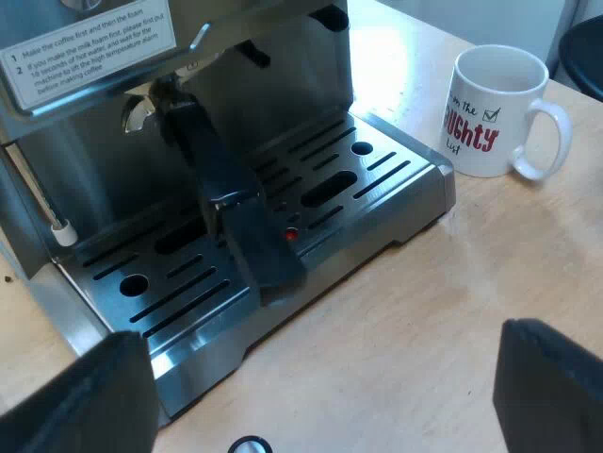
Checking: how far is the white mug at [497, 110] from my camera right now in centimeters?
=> 49
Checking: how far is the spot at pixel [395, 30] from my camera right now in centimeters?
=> 74
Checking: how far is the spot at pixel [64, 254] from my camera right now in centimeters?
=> 40
